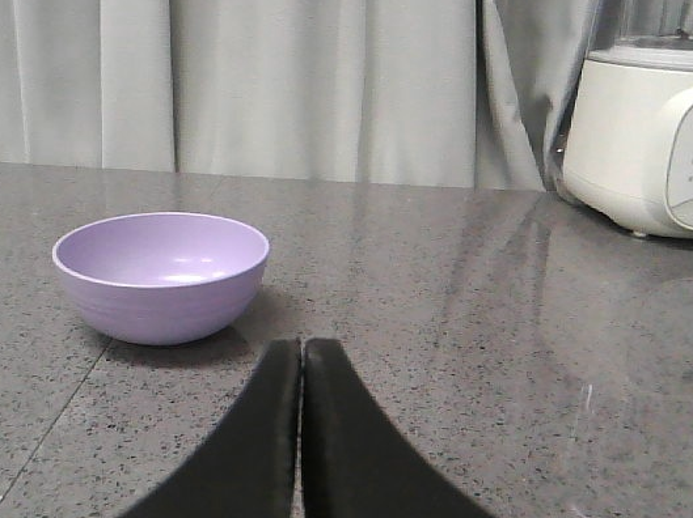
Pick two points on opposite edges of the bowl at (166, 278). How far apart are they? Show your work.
Real size ≈ 11.4 cm
Edge pixels: (62, 278), (261, 278)
Apparent size = 261 − 62 = 199 px
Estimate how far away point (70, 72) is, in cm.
81.1
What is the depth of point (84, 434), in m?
0.326
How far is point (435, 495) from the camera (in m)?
0.071
